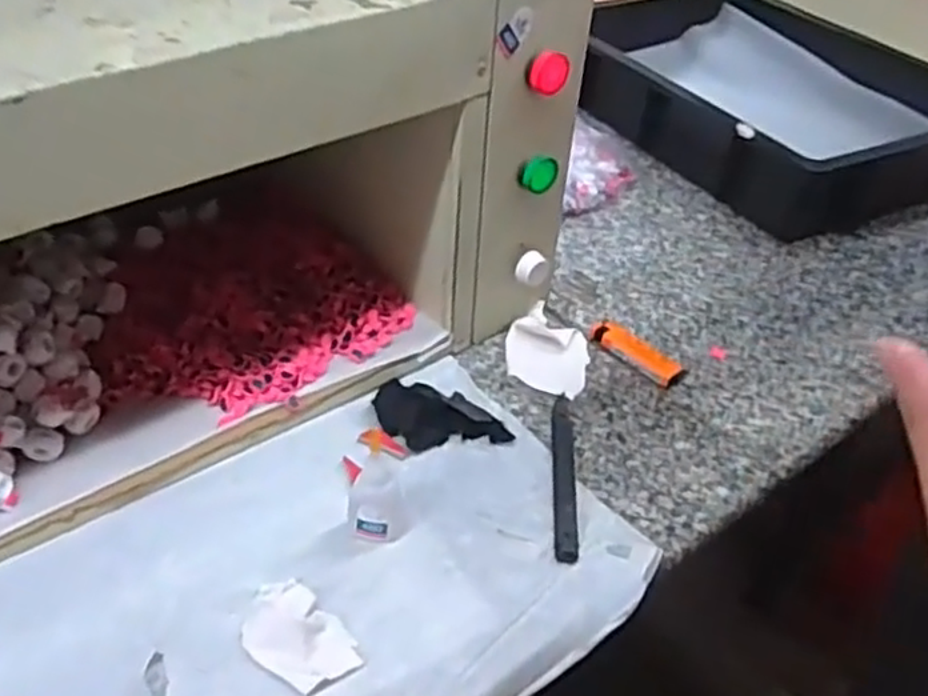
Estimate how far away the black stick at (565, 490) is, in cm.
56.9
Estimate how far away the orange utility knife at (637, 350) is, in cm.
66.8
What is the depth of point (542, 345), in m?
0.65
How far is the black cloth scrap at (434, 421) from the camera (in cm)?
59.5
